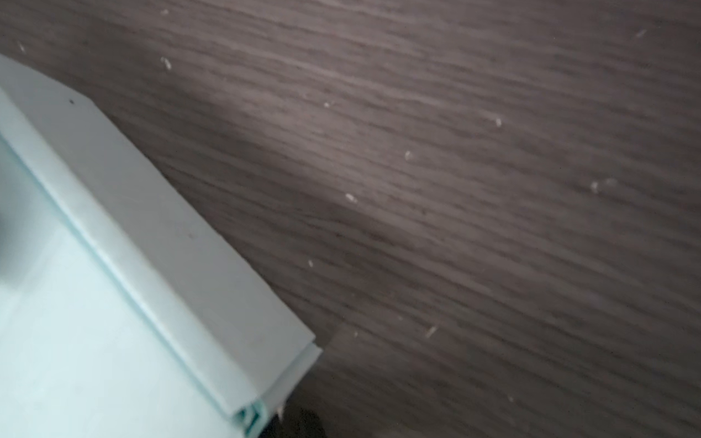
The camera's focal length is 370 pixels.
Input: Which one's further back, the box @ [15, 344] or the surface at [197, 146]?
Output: The surface at [197, 146]
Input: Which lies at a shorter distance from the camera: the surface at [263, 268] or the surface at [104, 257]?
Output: The surface at [104, 257]
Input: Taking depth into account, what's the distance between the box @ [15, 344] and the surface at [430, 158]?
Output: 3.8 in
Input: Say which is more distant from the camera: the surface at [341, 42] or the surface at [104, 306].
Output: The surface at [341, 42]
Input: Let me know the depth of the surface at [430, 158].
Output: 3.7 in
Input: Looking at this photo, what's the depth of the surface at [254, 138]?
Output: 4.0 in
